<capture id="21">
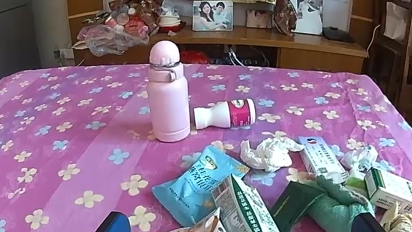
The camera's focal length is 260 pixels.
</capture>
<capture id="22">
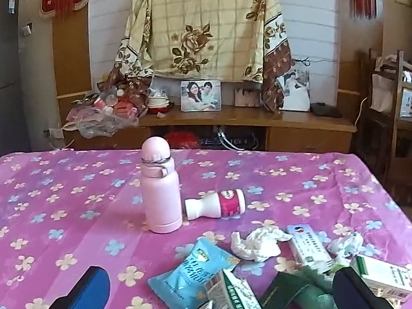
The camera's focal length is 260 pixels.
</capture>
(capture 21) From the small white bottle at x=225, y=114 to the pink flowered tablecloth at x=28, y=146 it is 417 mm.
